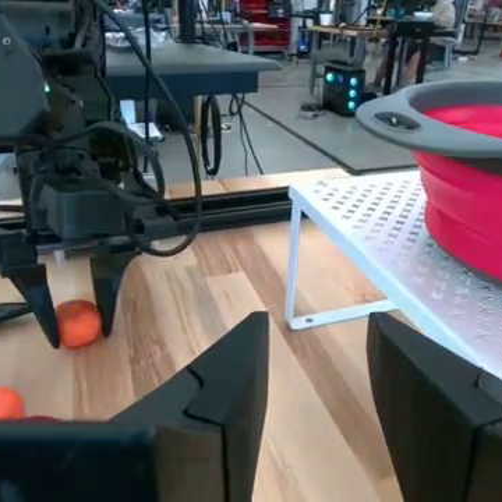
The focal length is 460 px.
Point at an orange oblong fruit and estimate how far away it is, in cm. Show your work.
Location: (78, 318)
Edge pixels: (77, 301), (82, 346)
Size in pixels = √((82 − 77)² + (346 − 301)²) = 45 px
Physical size ≈ 3.8 cm
Depth = focal length × physical size ÷ size in pixels = 460 × 3.8 ÷ 45 = 38.8 cm
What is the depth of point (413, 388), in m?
0.078
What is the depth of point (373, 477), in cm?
28.6
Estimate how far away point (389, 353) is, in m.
0.089
